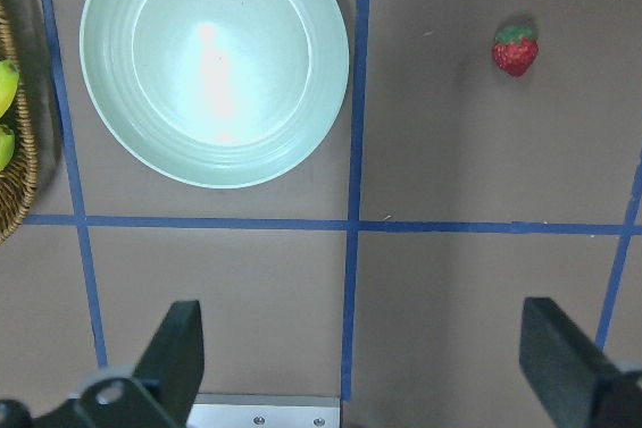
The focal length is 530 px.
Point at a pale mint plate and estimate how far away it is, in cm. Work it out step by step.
Position in the image: (214, 45)
Opposite edges: (80, 51), (348, 51)
Size in pixels = 348 - 80 = 268 px
Physical size ≈ 19.6 cm
Distance from the camera = focal length * physical size / size in pixels = 530 * 19.6 / 268 = 38.8 cm
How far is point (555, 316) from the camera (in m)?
0.127
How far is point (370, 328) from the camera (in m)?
0.505
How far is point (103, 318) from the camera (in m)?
0.505
